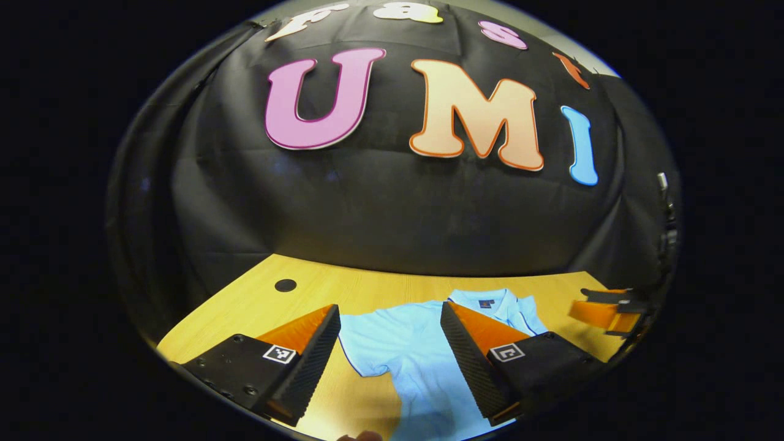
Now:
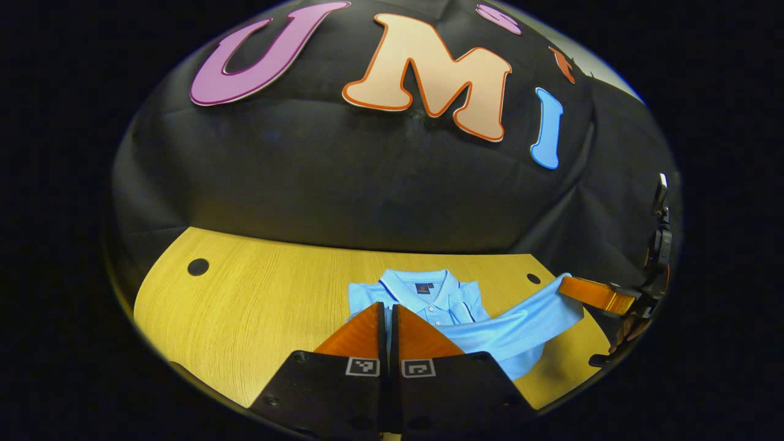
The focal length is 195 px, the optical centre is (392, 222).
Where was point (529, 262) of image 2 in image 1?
[584, 278]
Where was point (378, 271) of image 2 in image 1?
[447, 291]
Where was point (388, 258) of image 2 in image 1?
[455, 282]
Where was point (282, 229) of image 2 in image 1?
[364, 257]
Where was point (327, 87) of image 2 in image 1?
[395, 139]
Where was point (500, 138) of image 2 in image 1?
[540, 166]
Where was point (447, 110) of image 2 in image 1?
[492, 149]
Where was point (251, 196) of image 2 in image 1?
[337, 230]
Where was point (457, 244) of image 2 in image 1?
[515, 267]
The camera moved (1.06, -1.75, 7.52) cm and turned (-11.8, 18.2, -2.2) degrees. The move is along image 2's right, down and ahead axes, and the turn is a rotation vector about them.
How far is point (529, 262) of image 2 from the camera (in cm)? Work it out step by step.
In image 1: (584, 278)
Lens distortion: too large to triangulate
Depth ≈ 50.5 cm
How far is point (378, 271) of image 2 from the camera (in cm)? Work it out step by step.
In image 1: (447, 291)
Lens distortion: too large to triangulate
Depth ≈ 38.1 cm
